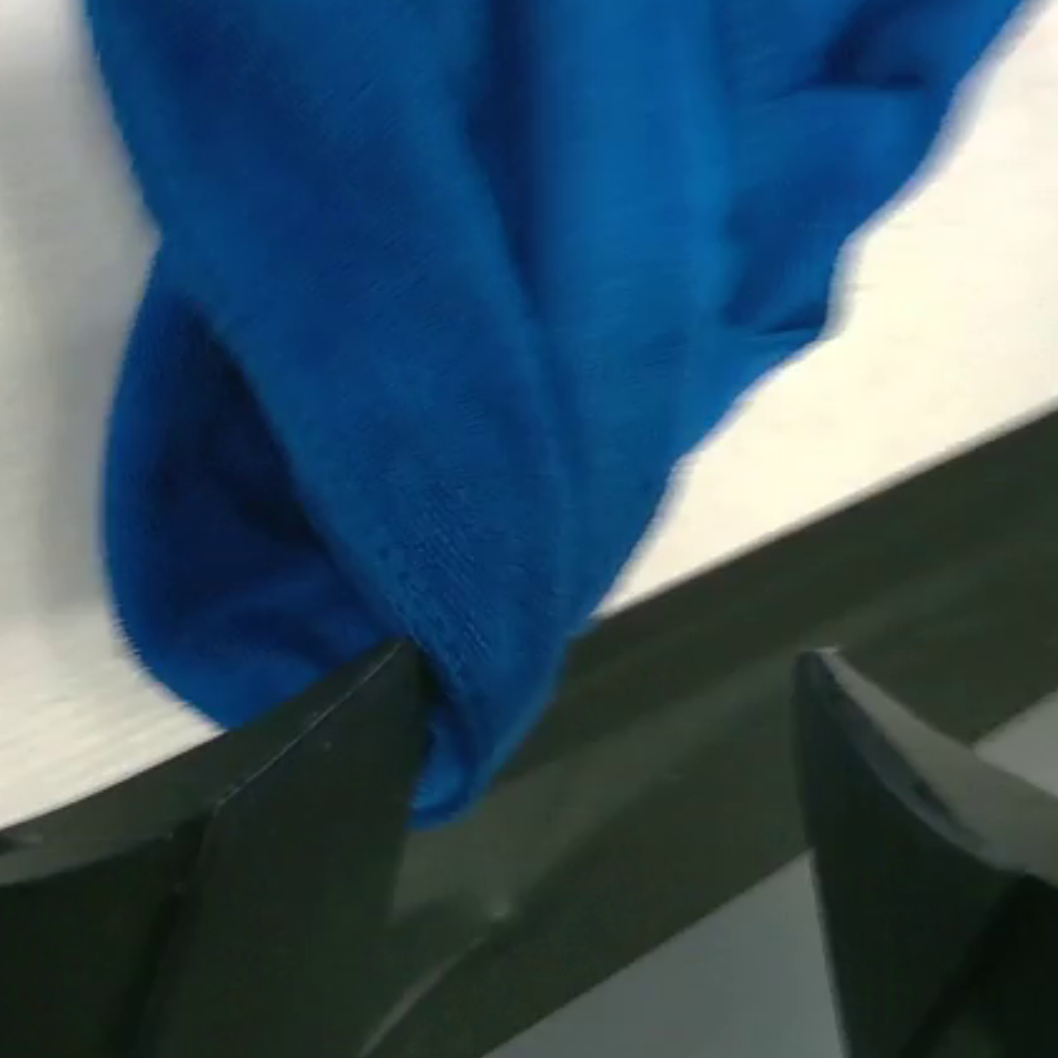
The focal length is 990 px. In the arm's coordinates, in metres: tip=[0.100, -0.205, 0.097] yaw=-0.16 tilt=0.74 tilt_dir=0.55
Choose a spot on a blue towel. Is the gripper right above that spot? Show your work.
Blue towel: at (502, 204)
Where the gripper would land: (540, 612)
Gap right in the picture ≈ 0.008 m (measured in the arm's xy plane; from this camera angle, the point appears left of the landing spot)
Gap up in the picture ≈ 0.063 m
Picture right, in the arm's axes = (cos(yaw), sin(yaw)) = (cos(-0.16), sin(-0.16)) = (0.987, -0.159)
Picture up, in the arm's axes = (-sin(yaw), cos(yaw)) = (0.159, 0.987)
Move = gap right × picture right + gap up × picture up = 0.008 × (0.987, -0.159) + 0.063 × (0.159, 0.987) = (0.018, 0.061) m
New position = tip + move = (0.100, -0.205) + (0.018, 0.061) = (0.118, -0.144) m
Length of the move = √(0.018² + 0.061²) = 0.064 m
Lined up (within 0.02 m)? 0.064 ≥ 0.02, so no
